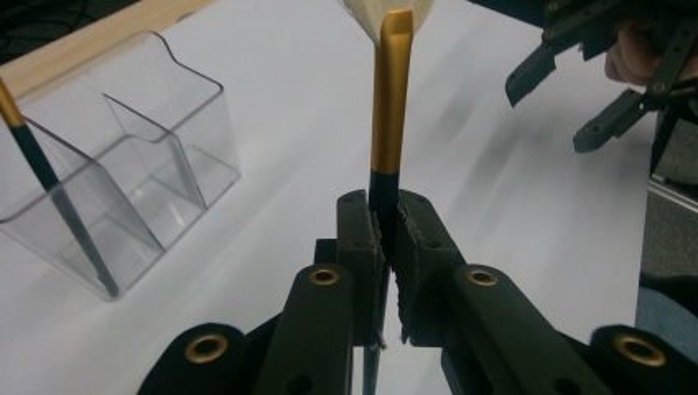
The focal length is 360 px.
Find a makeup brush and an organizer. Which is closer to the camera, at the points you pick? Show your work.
Makeup brush: at (389, 18), depth ≈ 7.6 cm
Organizer: at (129, 120), depth ≈ 21.9 cm
Comparison: 7.6 < 21.9
Closer: makeup brush
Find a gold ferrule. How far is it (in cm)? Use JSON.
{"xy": [394, 50], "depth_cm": 7.9}
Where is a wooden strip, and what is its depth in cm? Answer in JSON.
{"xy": [32, 69], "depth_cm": 36.0}
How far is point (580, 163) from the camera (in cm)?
33.5
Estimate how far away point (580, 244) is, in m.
0.286
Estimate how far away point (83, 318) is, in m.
0.217
